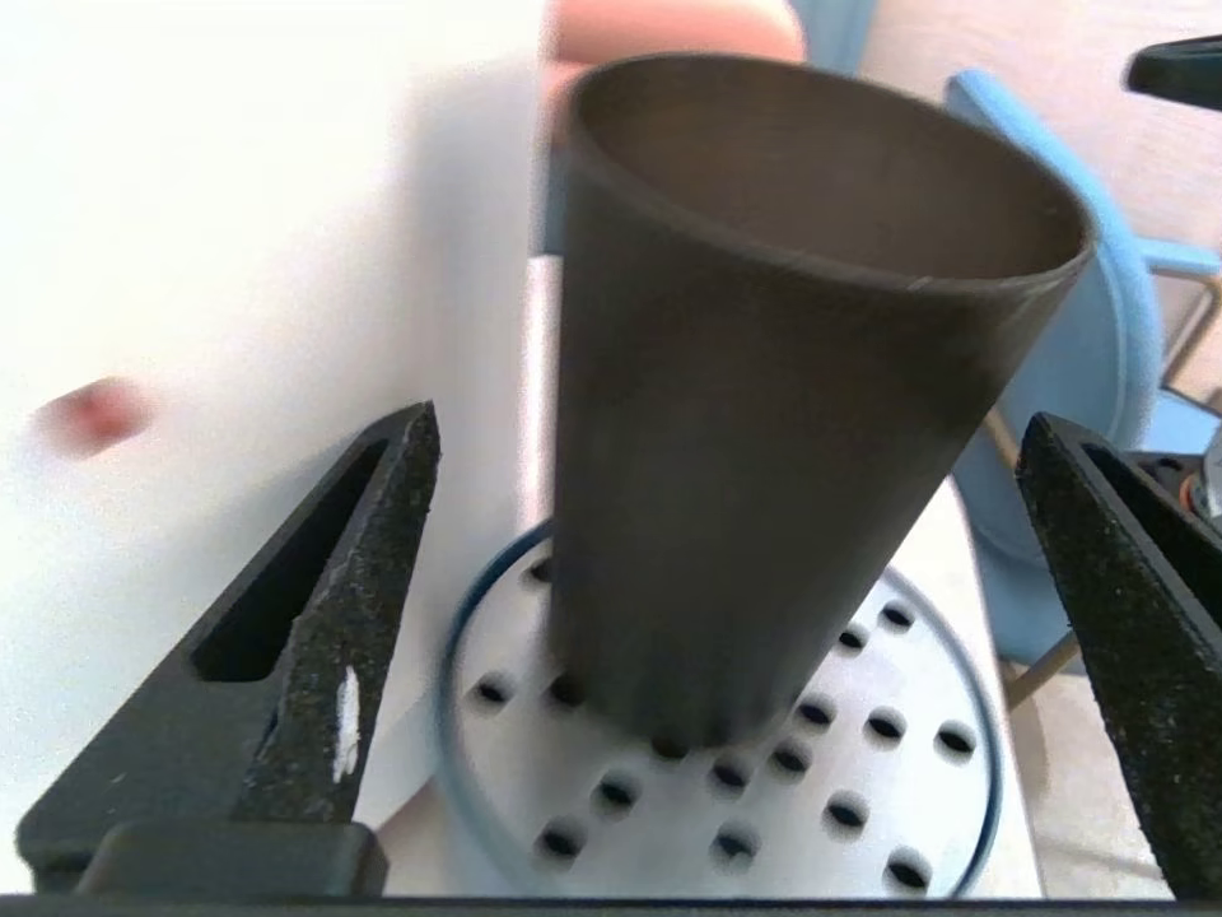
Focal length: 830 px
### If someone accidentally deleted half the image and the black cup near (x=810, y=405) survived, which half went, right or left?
left

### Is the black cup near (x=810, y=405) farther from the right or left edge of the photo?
left

